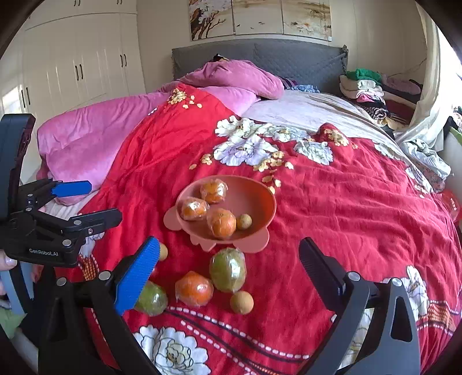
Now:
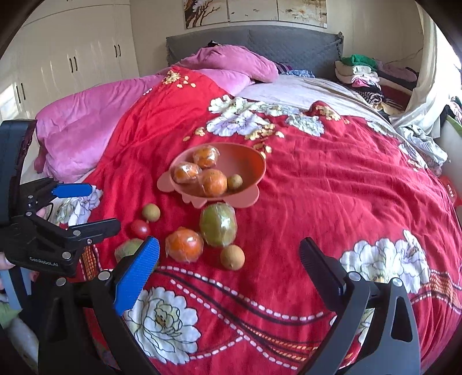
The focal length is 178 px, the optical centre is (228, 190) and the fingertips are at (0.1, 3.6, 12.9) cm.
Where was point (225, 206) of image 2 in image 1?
[235, 252]
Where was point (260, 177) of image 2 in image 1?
[270, 219]
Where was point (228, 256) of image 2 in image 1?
[238, 303]
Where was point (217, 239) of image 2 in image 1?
[227, 287]
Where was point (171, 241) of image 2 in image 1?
[181, 287]
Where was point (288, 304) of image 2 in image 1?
[293, 345]
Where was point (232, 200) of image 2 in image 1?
[242, 245]
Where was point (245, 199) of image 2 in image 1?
[255, 244]
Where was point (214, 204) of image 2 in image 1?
[224, 250]
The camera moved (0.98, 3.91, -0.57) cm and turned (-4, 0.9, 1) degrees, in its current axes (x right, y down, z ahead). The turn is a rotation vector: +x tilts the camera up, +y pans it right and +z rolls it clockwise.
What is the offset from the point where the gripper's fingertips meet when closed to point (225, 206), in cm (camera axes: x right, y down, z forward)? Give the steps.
Same point in image 1: (235, 252)
Lens distortion: too large to triangulate
Depth by eye ≈ 20.4 cm
Right of the camera = (x - centre x) × depth / focal length = (225 - 228) × 20.4 / 178 = -0.3 cm
Down from the camera = (y - centre y) × depth / focal length = (206 - 190) × 20.4 / 178 = 1.8 cm
From the fingertips = (right, down, depth) - fingertips = (-0.3, 1.8, 20.4) - (0.1, 3.6, 12.9) = (-0.4, -1.8, 7.5) cm
If I closed now, would that point be between the fingertips? no
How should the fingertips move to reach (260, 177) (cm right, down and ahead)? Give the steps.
Same point in image 1: (270, 219)
Lens distortion: small
With the camera's turn undone = (270, 219) rotated by (4, -0.9, -1) degrees = (267, 206)
Disparity in y = 206 - 177 = 29 px
Pixels from centre = 206 - 190 = 16 px
Depth = (focal length × move down - pixels from centre × move ahead) / disparity = (178 × 3.91 - 16 × (-0.57)) / 29 = (695.98 - (-9.12)) / 29 = 705.1 / 29 = 24.3 cm
Right of the camera = (x - centre x) × depth / focal length = (260 - 228) × 24.3 / 178 = 4.4 cm
Down from the camera = (y - centre y) × depth / focal length = (177 - 190) × 24.3 / 178 = -1.8 cm
From the fingertips = (right, down, depth) - fingertips = (4.4, -1.8, 24.3) - (0.1, 3.6, 12.9) = (4.3, -5.4, 11.4) cm
If I closed now, would that point be between the fingertips? no
